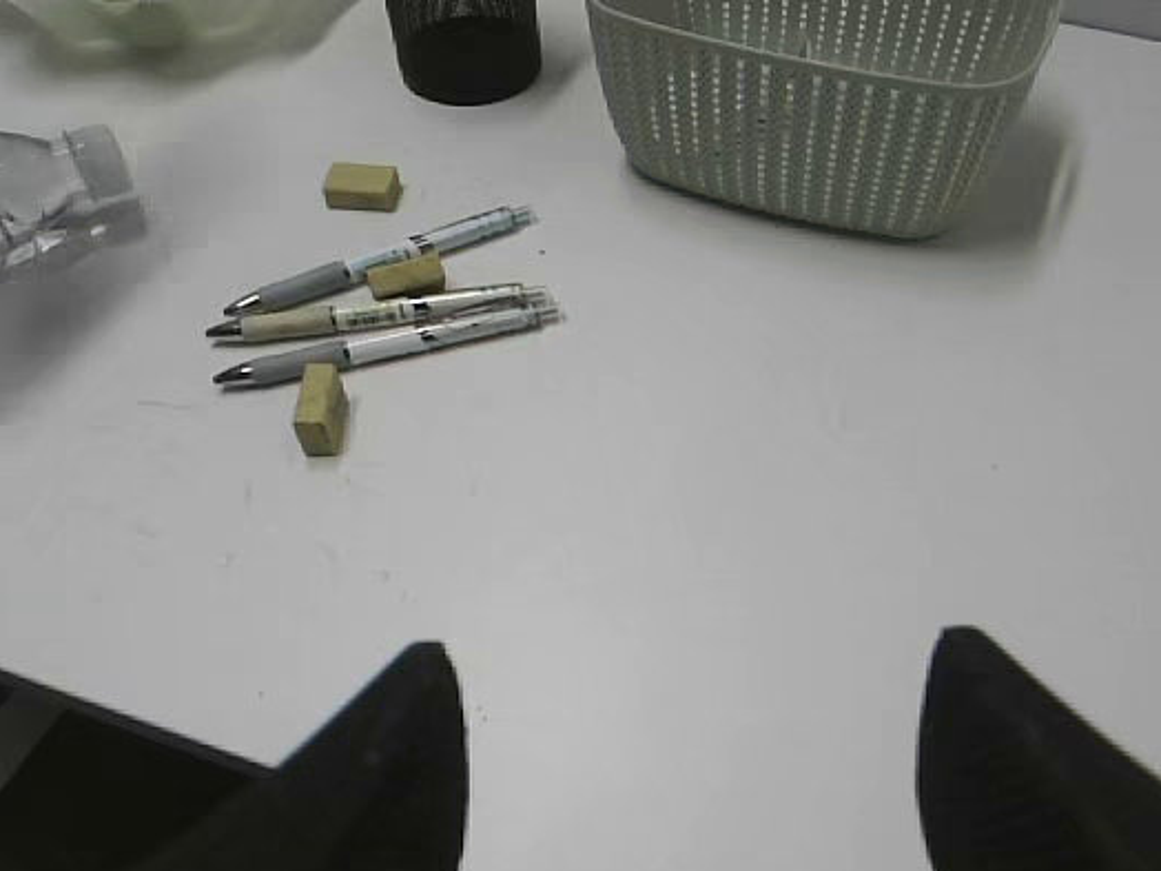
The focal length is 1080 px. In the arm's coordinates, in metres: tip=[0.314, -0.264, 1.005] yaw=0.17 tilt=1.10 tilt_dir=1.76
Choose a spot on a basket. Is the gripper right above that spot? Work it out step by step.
Basket: pixel (860, 116)
Spot straight below the gripper: below the image
Offset right in the image ~ 0.071 m
Offset up in the image ~ 0.353 m
Image right, in the arm's axes = (cos(yaw), sin(yaw)) = (cos(0.17), sin(0.17)) = (0.986, 0.169)
Image up, in the arm's axes = (-sin(yaw), cos(yaw)) = (-0.169, 0.986)
Move = offset right * image right + offset up * image up = 0.071 * (0.986, 0.169) + 0.353 * (-0.169, 0.986) = (0.010, 0.360) m
New position = tip + move = (0.314, -0.264) + (0.010, 0.360) = (0.324, 0.096) m
Length of the move = sqrt(0.010**2 + 0.360**2) = 0.360 m
Lined up (within 0.02 m)? 0.360 >= 0.02, so no
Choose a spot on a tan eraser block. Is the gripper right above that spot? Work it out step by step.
Tan eraser block: pixel (322, 408)
Spot straight below the gripper: below the image
Offset right in the image ~ -0.145 m
Offset up in the image ~ 0.233 m
Image right, in the arm's axes = (cos(yaw), sin(yaw)) = (cos(0.17), sin(0.17)) = (0.986, 0.169)
Image up, in the arm's axes = (-sin(yaw), cos(yaw)) = (-0.169, 0.986)
Move = offset right * image right + offset up * image up = -0.145 * (0.986, 0.169) + 0.233 * (-0.169, 0.986) = (-0.182, 0.205) m
New position = tip + move = (0.314, -0.264) + (-0.182, 0.205) = (0.132, -0.059) m
Length of the move = sqrt((-0.182)**2 + 0.205**2) = 0.274 m
Lined up (within 0.02 m)? 0.274 >= 0.02, so no
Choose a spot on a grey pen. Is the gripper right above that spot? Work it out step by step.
Grey pen: pixel (329, 278)
Spot straight below the gripper: below the image
Offset right in the image ~ -0.164 m
Offset up in the image ~ 0.325 m
Image right, in the arm's axes = (cos(yaw), sin(yaw)) = (cos(0.17), sin(0.17)) = (0.986, 0.169)
Image up, in the arm's axes = (-sin(yaw), cos(yaw)) = (-0.169, 0.986)
Move = offset right * image right + offset up * image up = -0.164 * (0.986, 0.169) + 0.325 * (-0.169, 0.986) = (-0.217, 0.293) m
New position = tip + move = (0.314, -0.264) + (-0.217, 0.293) = (0.097, 0.029) m
Length of the move = sqrt((-0.217)**2 + 0.293**2) = 0.365 m
Lined up (within 0.02 m)? 0.365 >= 0.02, so no
